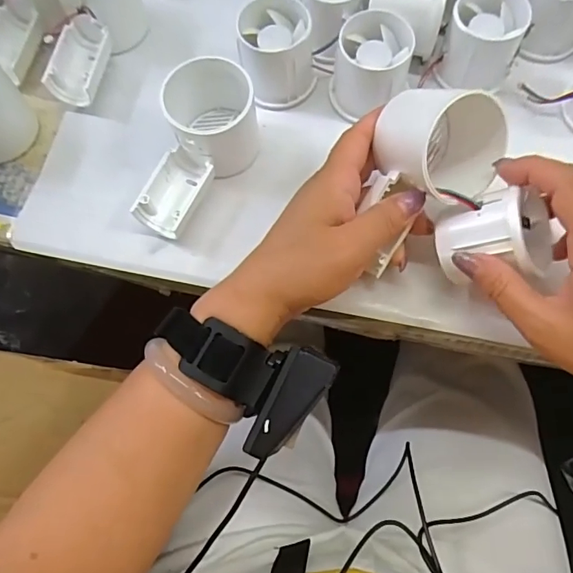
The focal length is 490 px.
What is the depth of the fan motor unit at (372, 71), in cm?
34.7
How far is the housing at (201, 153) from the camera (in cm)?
33.4
